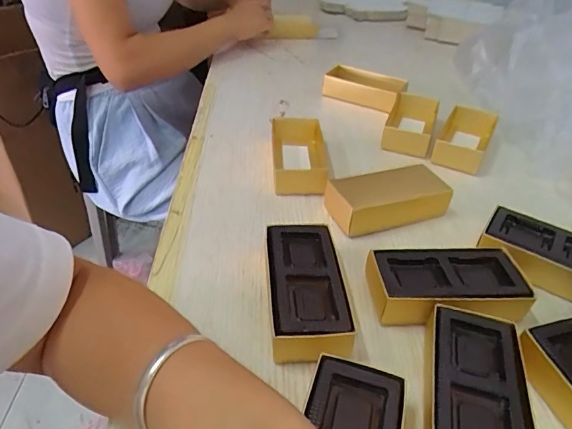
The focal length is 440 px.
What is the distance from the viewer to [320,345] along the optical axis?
0.292 m

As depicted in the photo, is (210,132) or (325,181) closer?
(325,181)

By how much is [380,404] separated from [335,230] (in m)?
0.192

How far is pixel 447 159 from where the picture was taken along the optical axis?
1.703 ft

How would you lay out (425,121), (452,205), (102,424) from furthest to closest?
(102,424) > (425,121) > (452,205)

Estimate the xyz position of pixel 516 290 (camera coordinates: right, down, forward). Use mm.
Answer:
(168, 55, 319)

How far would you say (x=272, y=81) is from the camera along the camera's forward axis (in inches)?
28.28

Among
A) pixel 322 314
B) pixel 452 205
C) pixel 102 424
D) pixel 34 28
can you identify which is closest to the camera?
pixel 322 314

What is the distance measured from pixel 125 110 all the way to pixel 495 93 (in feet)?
2.144

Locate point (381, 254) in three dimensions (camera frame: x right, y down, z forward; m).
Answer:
(0.077, 0.032, 0.354)

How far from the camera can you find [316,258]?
0.349 m

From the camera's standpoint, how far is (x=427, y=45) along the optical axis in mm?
902

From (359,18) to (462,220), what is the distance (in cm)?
70.8

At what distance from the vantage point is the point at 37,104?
3.376ft

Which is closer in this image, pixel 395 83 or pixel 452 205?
pixel 452 205

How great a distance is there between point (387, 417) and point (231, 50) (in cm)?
72.8

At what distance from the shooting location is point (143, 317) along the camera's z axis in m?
0.259

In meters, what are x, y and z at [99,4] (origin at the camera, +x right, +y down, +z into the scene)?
(-0.286, -0.322, 0.671)

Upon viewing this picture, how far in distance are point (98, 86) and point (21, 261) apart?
692 mm

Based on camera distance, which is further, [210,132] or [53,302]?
[210,132]

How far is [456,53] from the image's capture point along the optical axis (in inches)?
32.52

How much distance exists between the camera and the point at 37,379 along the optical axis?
102.0cm

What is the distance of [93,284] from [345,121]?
1.536 ft
